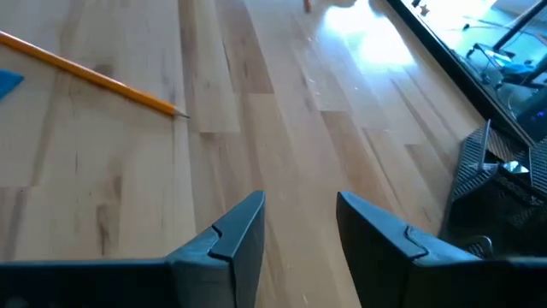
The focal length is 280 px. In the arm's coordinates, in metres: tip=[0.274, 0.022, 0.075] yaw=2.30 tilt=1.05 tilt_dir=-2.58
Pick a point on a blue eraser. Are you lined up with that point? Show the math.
Blue eraser: pixel (10, 78)
Going straight down, the gripper lands at: (257, 263)
Offset right in the image ~ -0.182 m
Offset up in the image ~ 0.107 m
Image right, in the arm's axes = (cos(yaw), sin(yaw)) = (cos(2.30), sin(2.30)) = (-0.666, 0.746)
Image up, in the arm's axes = (-sin(yaw), cos(yaw)) = (-0.746, -0.666)
Move = offset right * image right + offset up * image up = -0.182 * (-0.666, 0.746) + 0.107 * (-0.746, -0.666) = (0.041, -0.207) m
Target = tip + move = (0.274, 0.022) + (0.041, -0.207) = (0.315, -0.185) m
Distance to move = sqrt(0.041**2 + (-0.207)**2) = 0.211 m
Lined up (within 0.02 m)? 0.211 >= 0.02, so no
